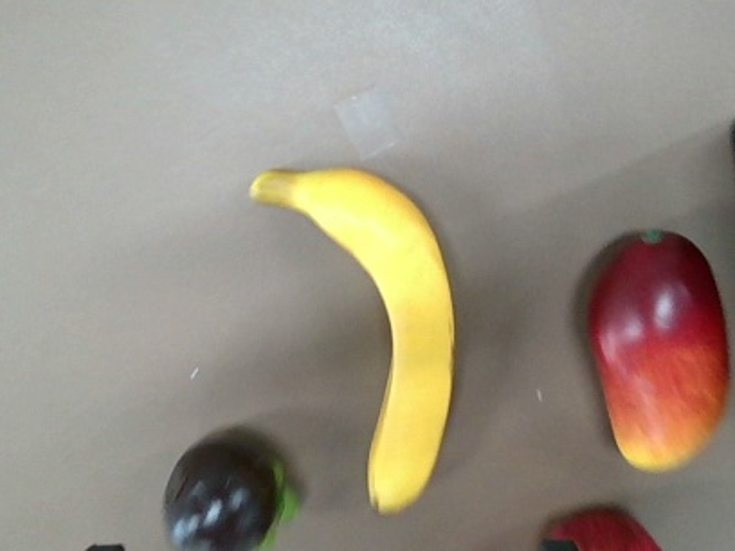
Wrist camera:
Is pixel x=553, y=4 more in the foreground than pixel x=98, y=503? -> Yes
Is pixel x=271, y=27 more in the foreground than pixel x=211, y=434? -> Yes
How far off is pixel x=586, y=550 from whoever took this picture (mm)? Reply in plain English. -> Around 356 mm.
